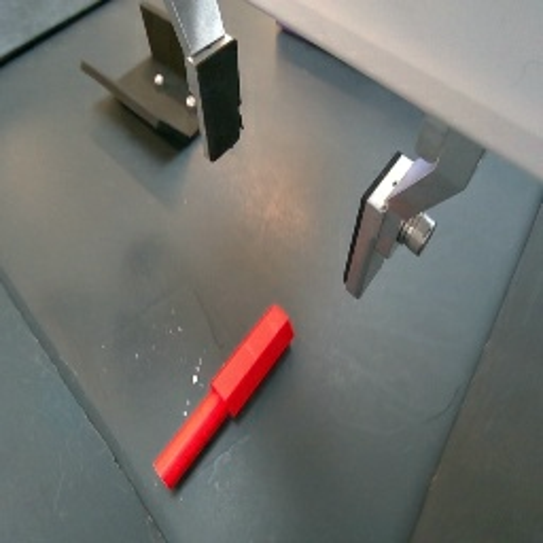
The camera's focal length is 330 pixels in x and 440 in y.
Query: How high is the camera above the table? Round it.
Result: 21 cm
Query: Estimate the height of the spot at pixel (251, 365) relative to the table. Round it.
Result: 2 cm
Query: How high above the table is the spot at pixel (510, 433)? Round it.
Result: 3 cm
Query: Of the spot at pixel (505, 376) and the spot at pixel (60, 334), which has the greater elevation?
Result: the spot at pixel (505, 376)
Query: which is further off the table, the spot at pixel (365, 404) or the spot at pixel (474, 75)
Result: the spot at pixel (474, 75)
